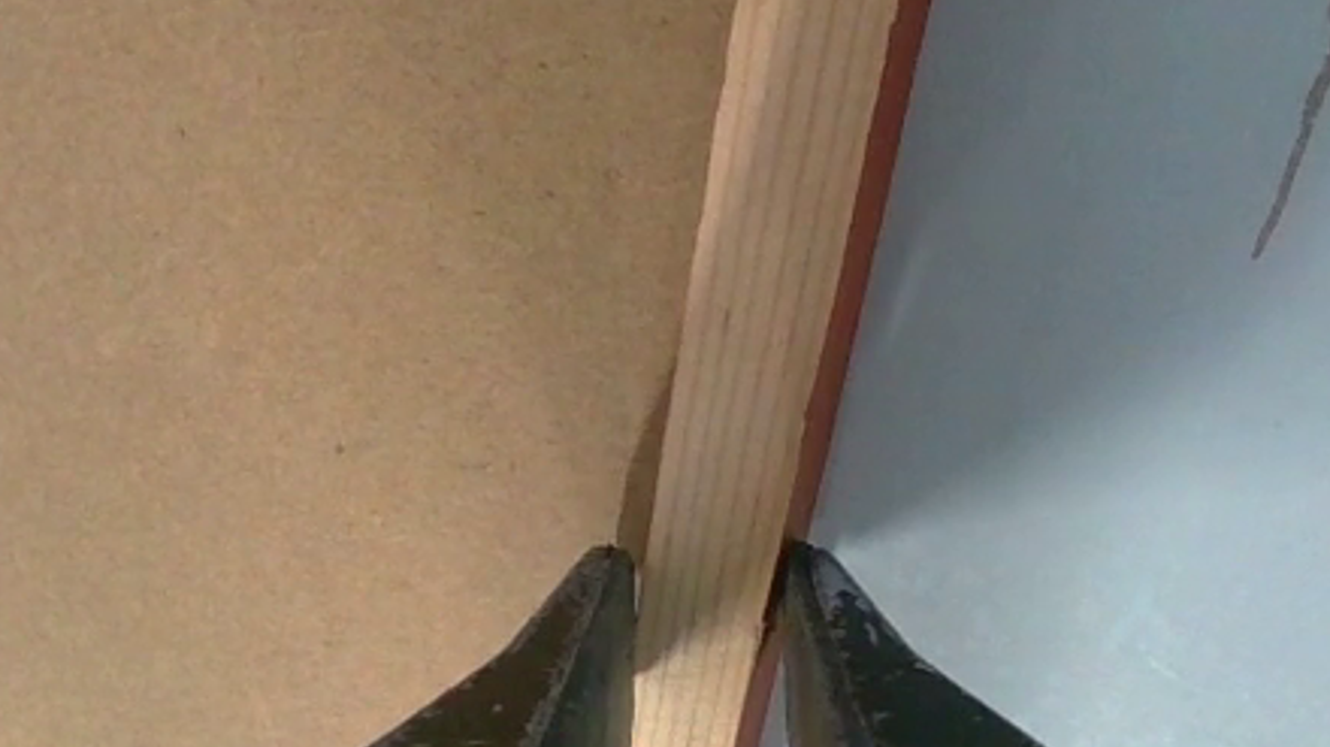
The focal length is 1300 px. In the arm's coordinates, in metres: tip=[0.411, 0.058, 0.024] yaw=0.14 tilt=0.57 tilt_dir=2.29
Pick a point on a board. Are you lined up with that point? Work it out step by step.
Board: at (25, 204)
Where the gripper would land: (710, 572)
Offset right in the picture ≈ -0.094 m
Offset up in the picture ≈ 0.035 m
Picture right, in the arm's axes = (cos(yaw), sin(yaw)) = (cos(0.14), sin(0.14)) = (0.990, 0.140)
Picture up, in the arm's axes = (-sin(yaw), cos(yaw)) = (-0.140, 0.990)
Move = offset right × picture right + offset up × picture up = -0.094 × (0.990, 0.140) + 0.035 × (-0.140, 0.990) = (-0.098, 0.021) m
New position = tip + move = (0.411, 0.058) + (-0.098, 0.021) = (0.313, 0.079) m
Length of the move = √((-0.098)² + 0.021²) = 0.100 m
Lined up (within 0.02 m)? 0.100 ≥ 0.02, so no
